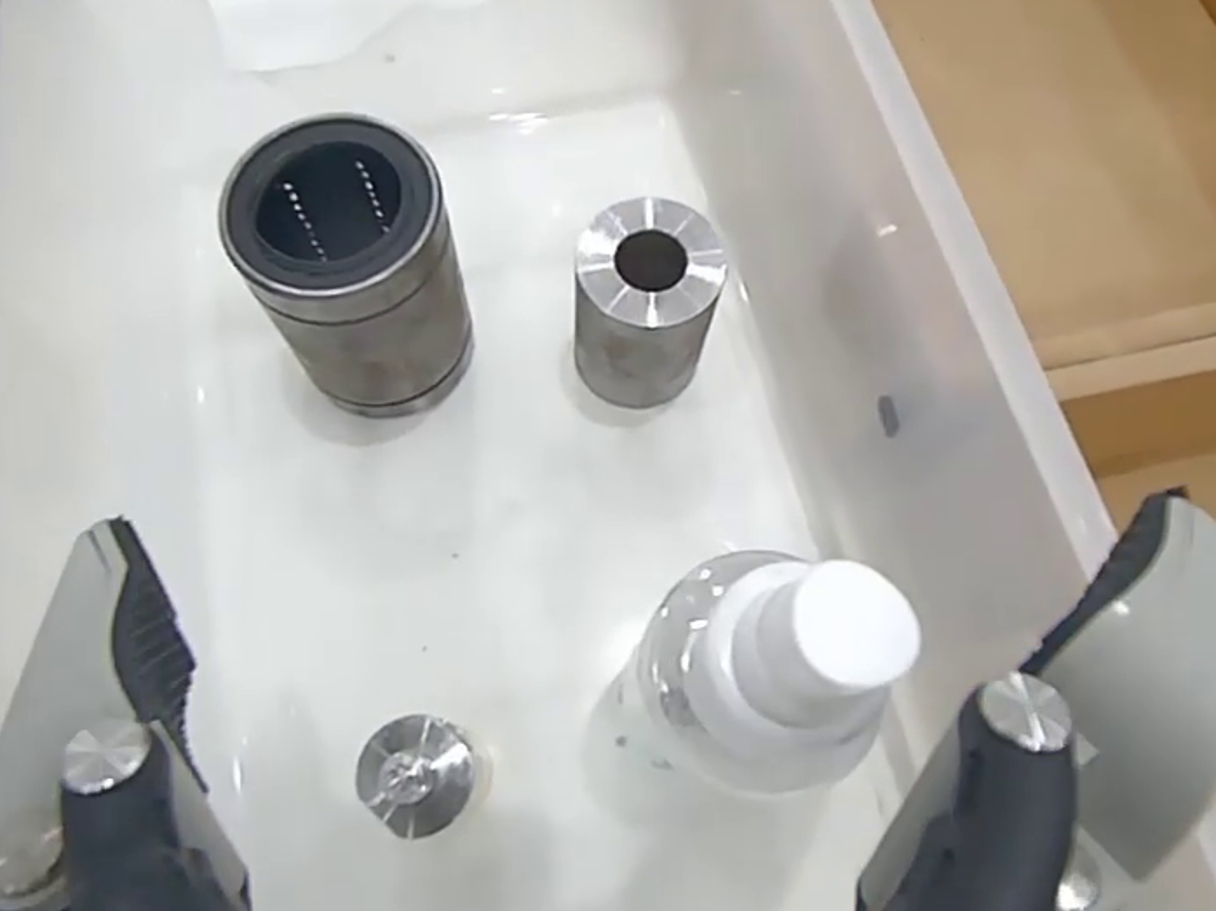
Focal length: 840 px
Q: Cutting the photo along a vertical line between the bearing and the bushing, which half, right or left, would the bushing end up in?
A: right
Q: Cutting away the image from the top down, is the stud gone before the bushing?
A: no
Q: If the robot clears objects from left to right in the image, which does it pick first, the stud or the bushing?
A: the stud
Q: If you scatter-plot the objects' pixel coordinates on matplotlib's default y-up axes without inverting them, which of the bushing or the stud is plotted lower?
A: the bushing
